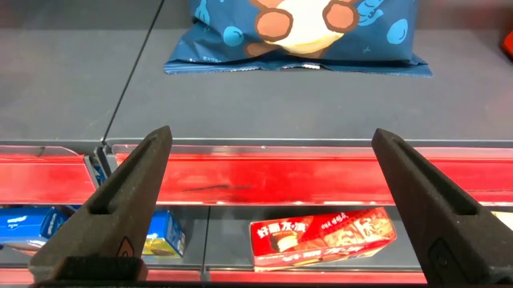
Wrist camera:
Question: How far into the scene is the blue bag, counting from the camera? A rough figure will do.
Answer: roughly 0.18 m

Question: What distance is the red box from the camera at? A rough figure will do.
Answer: roughly 0.43 m

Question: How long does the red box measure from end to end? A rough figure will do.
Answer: roughly 0.24 m

